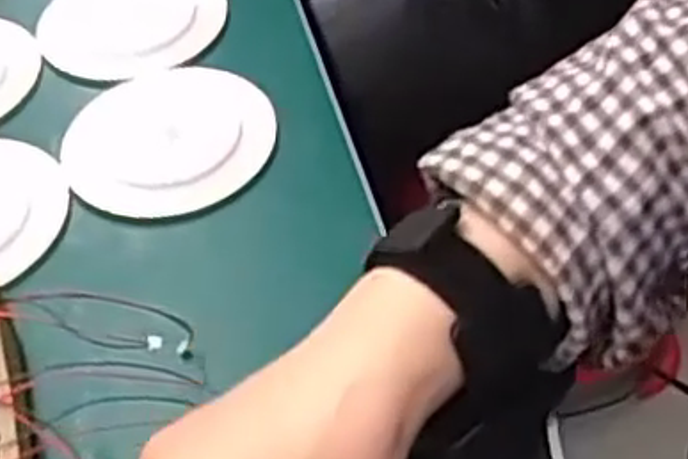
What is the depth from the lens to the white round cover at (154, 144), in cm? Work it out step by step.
Edges: (60, 144), (276, 144)
Real span across the view ≈ 10.6 cm
Span in the image = 276 - 60 = 216 px
Focal length ≈ 1110 px
Depth = focal length * real span / span in the image = 1110 * 10.6 / 216 = 54.5 cm
